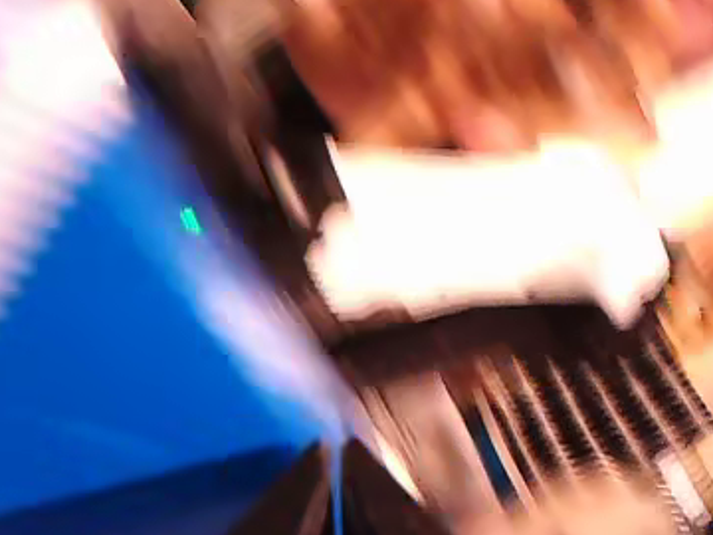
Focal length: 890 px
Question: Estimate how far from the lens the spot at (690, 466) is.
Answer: 2.59m

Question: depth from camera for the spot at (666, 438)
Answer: 2.61m

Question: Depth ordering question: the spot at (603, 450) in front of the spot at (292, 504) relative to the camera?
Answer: No

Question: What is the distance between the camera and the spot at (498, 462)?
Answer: 2.55m

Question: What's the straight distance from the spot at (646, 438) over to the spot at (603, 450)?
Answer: 0.13m

